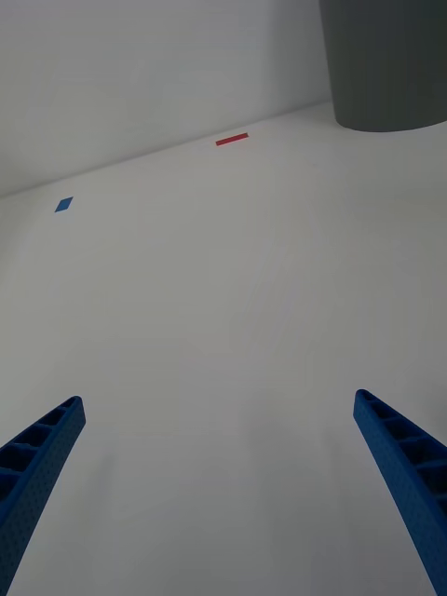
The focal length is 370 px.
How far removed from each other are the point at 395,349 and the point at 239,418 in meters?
0.088

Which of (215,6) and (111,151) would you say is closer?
(215,6)

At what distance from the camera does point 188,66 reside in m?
0.483

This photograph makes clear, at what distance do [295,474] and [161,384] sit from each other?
0.093 metres

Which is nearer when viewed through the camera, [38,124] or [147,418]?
[147,418]

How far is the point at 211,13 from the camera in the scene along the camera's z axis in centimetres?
44.8

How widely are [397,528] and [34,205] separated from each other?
55.6 cm

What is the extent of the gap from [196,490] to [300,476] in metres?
0.044

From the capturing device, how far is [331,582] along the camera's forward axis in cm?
12.0

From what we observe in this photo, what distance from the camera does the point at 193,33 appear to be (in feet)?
1.507

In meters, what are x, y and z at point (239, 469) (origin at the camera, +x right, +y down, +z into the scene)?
(0.008, 0.074, 0.159)

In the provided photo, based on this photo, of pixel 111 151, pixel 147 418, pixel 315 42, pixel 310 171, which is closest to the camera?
pixel 147 418

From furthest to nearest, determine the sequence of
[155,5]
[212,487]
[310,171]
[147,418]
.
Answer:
[155,5] → [310,171] → [147,418] → [212,487]

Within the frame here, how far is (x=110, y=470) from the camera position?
175 millimetres

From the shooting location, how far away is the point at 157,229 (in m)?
0.367

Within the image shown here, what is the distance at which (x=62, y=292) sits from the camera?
0.323m

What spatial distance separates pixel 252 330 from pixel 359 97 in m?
0.324

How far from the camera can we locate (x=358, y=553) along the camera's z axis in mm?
124

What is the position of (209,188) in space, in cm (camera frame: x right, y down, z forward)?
(-1.5, -12.5, 40.9)

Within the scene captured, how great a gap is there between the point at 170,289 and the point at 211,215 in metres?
0.109

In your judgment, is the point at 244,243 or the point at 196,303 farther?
the point at 244,243

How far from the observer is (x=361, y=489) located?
140 millimetres

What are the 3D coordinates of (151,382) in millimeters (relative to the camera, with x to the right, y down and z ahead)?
(-42, 48, 215)
